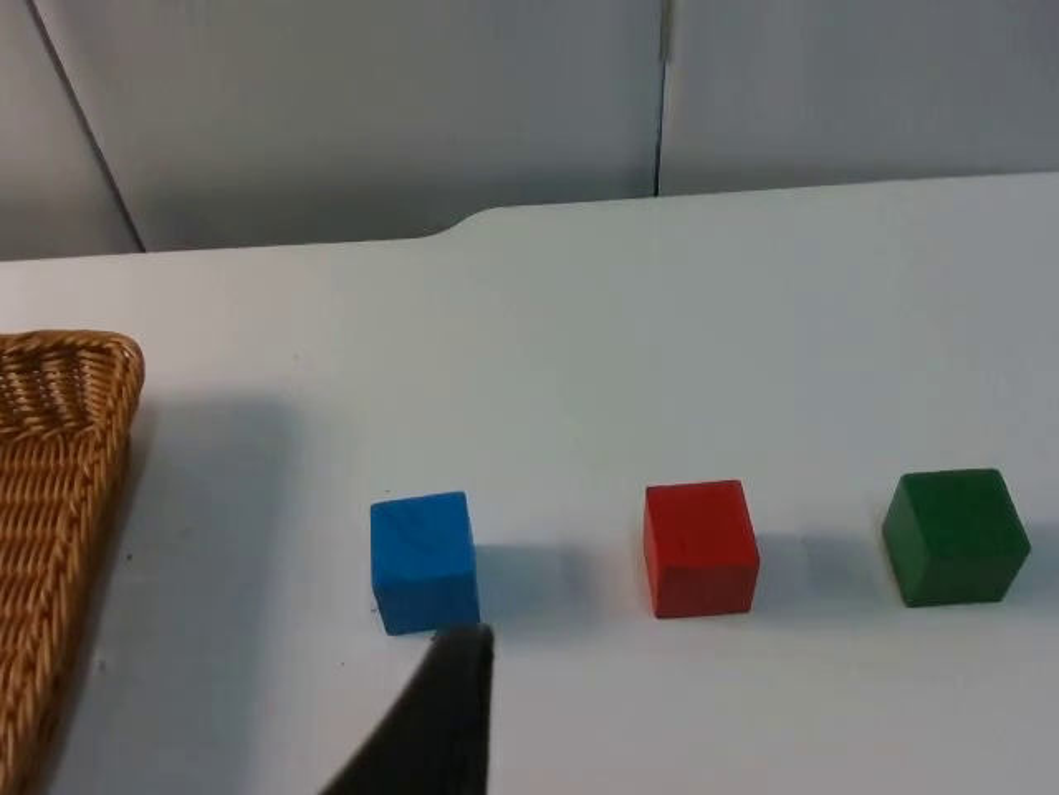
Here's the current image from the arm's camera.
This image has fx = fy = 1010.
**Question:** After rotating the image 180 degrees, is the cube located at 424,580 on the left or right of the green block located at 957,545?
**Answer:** right

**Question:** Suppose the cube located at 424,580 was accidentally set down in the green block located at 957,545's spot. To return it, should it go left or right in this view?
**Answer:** left

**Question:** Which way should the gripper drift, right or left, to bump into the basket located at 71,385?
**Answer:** left

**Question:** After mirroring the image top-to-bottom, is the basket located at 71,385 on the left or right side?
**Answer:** left

